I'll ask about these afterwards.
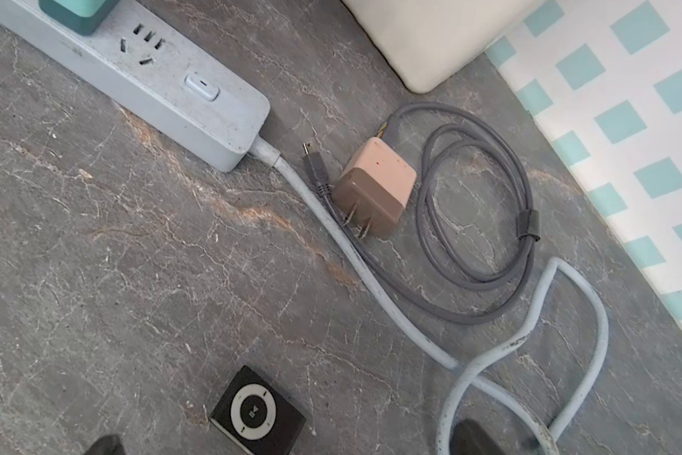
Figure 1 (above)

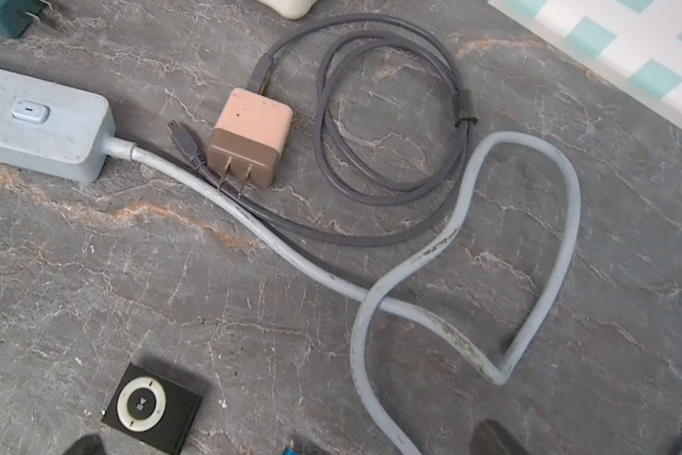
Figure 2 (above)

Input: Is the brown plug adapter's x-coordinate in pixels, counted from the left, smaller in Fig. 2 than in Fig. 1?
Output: yes
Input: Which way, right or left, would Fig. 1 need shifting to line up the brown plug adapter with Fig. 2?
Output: left
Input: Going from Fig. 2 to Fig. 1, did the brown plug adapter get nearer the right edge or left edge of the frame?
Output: right edge
